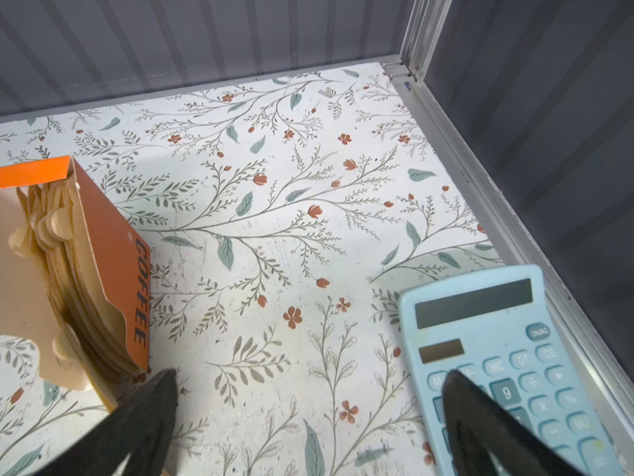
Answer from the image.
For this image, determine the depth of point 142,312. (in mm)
217 mm
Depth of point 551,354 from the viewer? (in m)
0.202 m
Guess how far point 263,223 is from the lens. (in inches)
10.9 in
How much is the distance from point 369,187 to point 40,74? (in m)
0.455 m
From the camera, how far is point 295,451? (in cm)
19.4 cm
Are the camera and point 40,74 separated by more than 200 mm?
yes
